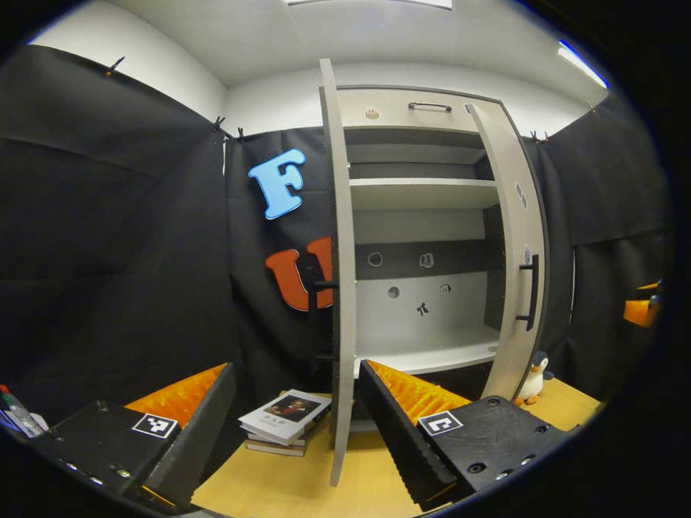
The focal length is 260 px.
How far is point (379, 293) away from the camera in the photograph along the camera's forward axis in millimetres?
731

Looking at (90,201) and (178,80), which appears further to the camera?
(178,80)

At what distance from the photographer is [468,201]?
2.101ft

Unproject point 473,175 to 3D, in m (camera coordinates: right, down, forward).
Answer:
(0.460, -0.315, 0.744)

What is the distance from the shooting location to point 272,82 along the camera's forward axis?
1415 mm

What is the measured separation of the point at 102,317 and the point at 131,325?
104 mm

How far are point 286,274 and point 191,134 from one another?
30.96 inches

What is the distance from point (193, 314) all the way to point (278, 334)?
39.6 cm

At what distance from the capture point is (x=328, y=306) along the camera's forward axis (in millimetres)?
1022

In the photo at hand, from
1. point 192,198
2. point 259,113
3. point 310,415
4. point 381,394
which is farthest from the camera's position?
point 259,113

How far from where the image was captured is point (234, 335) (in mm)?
975

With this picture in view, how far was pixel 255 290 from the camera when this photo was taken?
101.1 centimetres

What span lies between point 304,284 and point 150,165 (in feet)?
2.596

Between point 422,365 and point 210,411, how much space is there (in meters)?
0.510

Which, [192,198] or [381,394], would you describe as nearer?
[381,394]

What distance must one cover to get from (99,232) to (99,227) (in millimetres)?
15

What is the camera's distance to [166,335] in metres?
0.619

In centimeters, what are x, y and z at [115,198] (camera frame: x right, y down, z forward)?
(-62.3, -19.5, 45.1)

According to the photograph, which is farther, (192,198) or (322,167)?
(322,167)

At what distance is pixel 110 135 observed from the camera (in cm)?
37.9

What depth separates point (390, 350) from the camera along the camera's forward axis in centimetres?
60.8

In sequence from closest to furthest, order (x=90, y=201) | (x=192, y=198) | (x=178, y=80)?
(x=90, y=201) < (x=192, y=198) < (x=178, y=80)

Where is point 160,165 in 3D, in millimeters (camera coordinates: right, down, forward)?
(-599, -363, 610)
